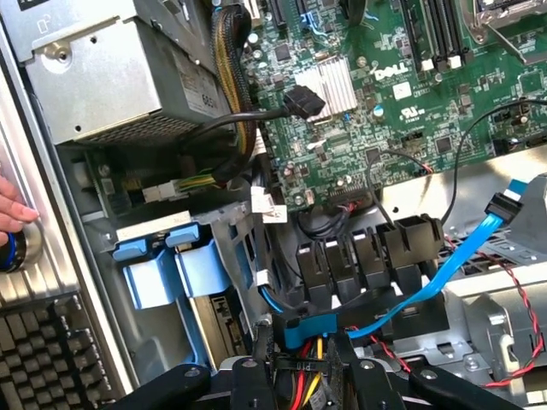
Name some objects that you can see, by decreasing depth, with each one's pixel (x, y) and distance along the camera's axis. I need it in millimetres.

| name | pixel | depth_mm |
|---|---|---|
| bundled power cable | [336, 225] | 293 |
| green motherboard | [404, 104] | 284 |
| silver heatsink | [331, 79] | 281 |
| black memory slot | [406, 13] | 269 |
| black memory slot | [450, 14] | 262 |
| black memory slot | [438, 18] | 256 |
| black plastic bracket | [311, 260] | 238 |
| black plastic bracket | [342, 267] | 235 |
| black plastic bracket | [367, 248] | 231 |
| black plastic bracket | [414, 241] | 226 |
| bundled power cable | [232, 24] | 217 |
| silver power supply | [140, 72] | 161 |

